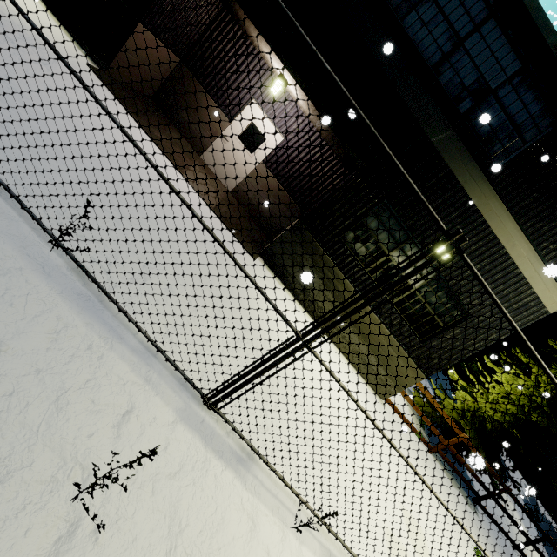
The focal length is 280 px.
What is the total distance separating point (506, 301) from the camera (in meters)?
7.29

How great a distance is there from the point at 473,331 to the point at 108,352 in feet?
28.3

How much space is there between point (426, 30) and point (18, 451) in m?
9.12

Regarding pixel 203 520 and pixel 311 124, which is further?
pixel 311 124

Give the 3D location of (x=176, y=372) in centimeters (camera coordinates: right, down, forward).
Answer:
(-115, 106, 314)

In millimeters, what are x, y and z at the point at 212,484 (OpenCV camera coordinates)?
(-635, 1989, 2691)

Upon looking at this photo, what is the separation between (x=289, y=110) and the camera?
27.9ft

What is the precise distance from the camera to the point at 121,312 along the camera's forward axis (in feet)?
9.94

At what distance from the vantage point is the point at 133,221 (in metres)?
4.29

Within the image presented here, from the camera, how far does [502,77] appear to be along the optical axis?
604 cm

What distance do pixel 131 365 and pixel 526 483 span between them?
25502mm

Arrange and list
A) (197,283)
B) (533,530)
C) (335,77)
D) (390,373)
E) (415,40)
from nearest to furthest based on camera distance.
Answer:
(335,77)
(197,283)
(415,40)
(390,373)
(533,530)

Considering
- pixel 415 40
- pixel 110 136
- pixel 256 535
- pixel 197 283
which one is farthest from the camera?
pixel 415 40

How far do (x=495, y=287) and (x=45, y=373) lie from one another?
9008mm

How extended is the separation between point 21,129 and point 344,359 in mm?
8355

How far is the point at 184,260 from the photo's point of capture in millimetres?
4746

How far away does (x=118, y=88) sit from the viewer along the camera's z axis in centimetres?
725

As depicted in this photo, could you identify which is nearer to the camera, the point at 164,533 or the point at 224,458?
the point at 164,533

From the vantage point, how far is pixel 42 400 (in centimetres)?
206

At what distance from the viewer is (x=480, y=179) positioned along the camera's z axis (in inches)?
258

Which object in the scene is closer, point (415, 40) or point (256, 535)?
point (256, 535)

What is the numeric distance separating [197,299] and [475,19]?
8.02m

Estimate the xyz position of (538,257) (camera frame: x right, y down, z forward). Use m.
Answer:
(6.39, -0.52, 6.86)
